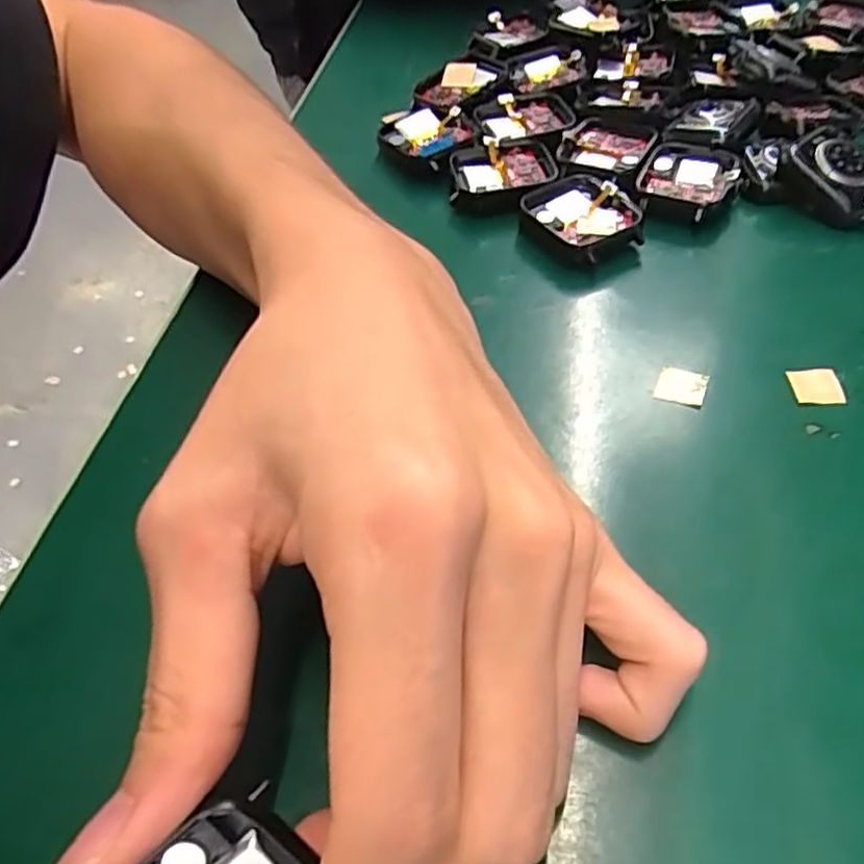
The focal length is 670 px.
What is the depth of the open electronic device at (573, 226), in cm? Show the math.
Endpoints: (520, 221), (643, 221)
True size ≈ 4.8 cm
Size in the image = 643 - 520 = 123 px
Depth = focal length × true size / size in the image = 670 × 4.8 / 123 = 26.1 cm
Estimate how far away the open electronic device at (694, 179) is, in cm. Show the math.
Endpoints: (633, 184), (740, 184)
True size ≈ 4.4 cm
Size in the image = 740 - 633 = 107 px
Depth = focal length × true size / size in the image = 670 × 4.4 / 107 = 27.6 cm
